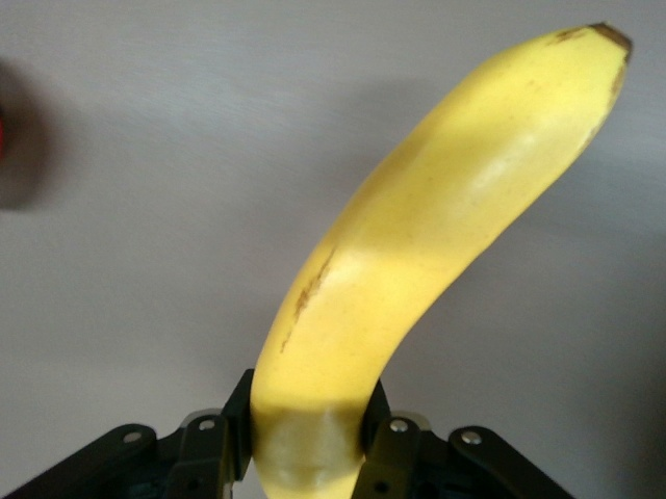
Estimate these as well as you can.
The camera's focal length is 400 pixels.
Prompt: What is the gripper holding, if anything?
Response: A yellow banana.

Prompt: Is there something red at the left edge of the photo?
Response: Yes, a small bit of red.

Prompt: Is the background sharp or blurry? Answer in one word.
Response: Blurry

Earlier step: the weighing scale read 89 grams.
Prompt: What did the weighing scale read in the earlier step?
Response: 89 grams

Prompt: Depth reading at the banana @ column 415, row 248?
Response: 4.2 in

Prompt: Does the spot at pixel column 614, row 23 appear deeper in the image than the spot at pixel column 3, row 145? (yes/no)
Response: No

